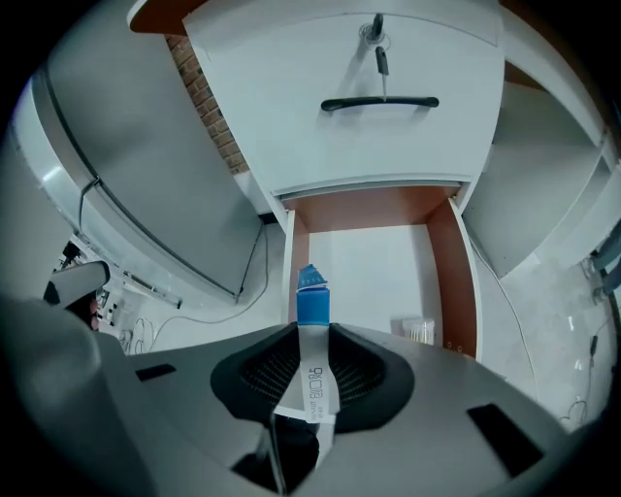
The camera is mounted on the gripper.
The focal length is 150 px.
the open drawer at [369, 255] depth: 0.295 m
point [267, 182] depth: 0.194 m
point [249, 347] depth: 0.066 m
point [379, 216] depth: 0.275 m
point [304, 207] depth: 0.247 m
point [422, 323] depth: 0.199 m
